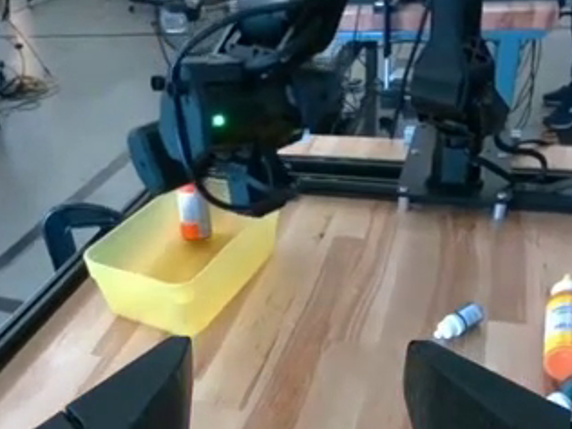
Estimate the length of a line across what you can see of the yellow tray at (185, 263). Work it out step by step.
Physical size: about 15.9 cm
Opposite edges: (93, 245), (250, 279)
Size in pixels = sqrt((250 - 93)^2 + (279 - 245)^2) = 161 px
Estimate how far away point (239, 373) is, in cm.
50.2
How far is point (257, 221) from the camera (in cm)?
58.6
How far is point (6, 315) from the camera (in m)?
2.023
